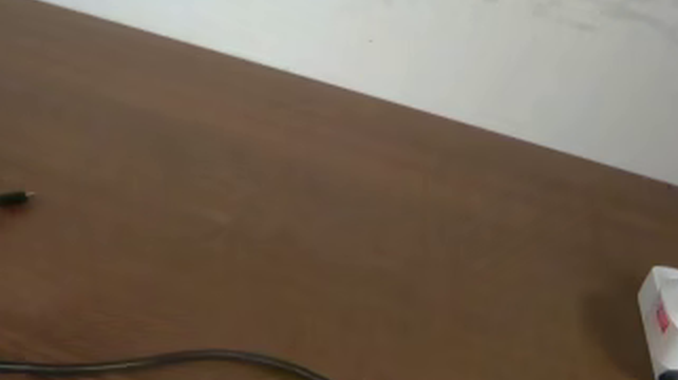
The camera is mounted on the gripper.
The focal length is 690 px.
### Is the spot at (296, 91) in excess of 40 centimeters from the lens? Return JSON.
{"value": true}

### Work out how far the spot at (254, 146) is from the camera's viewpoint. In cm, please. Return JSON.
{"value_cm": 50.9}

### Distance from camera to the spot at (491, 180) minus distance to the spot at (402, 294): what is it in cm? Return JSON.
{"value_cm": 14.3}

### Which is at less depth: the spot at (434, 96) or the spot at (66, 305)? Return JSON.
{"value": "spot at (66, 305)"}

